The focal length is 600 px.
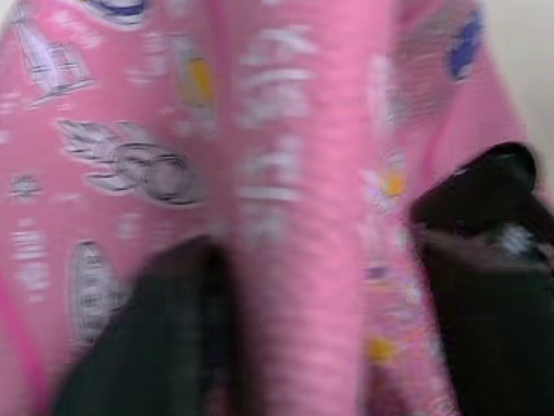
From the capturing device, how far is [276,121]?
0.068 metres

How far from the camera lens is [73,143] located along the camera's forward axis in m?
0.120

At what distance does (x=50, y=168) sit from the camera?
0.119m

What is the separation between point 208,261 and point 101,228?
0.049 metres

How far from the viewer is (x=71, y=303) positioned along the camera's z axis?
0.106 m

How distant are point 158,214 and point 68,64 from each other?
0.130 ft

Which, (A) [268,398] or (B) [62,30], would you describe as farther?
(B) [62,30]

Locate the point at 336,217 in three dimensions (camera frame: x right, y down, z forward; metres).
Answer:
(0.007, 0.001, 0.066)

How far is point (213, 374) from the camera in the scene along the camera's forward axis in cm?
6.3

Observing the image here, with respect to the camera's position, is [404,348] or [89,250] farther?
[89,250]

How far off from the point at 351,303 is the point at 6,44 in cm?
10.6

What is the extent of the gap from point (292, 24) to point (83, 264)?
0.065 meters

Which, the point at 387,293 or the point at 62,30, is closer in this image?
the point at 387,293

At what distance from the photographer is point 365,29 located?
0.234ft

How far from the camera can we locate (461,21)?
11.4 centimetres

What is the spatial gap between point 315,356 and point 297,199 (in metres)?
0.017

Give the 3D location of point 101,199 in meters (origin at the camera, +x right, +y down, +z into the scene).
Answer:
(-0.035, -0.002, 0.116)

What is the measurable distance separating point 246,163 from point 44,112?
7.1cm

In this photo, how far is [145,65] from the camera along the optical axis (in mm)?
119

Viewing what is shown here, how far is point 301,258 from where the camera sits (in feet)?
0.212

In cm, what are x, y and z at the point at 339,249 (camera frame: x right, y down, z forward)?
(0.7, 0.5, 6.6)
